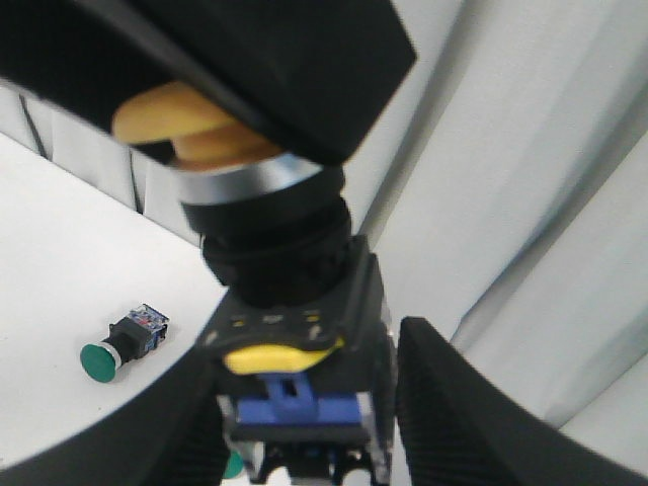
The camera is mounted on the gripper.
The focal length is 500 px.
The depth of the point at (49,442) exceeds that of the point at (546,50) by 7 centimeters.
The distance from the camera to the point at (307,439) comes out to 9 centimeters.
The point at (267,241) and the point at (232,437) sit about 4 centimeters from each other.
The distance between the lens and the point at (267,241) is 8 centimeters.
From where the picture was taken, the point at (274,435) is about 9 centimeters away.
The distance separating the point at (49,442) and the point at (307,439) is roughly 41 centimeters.
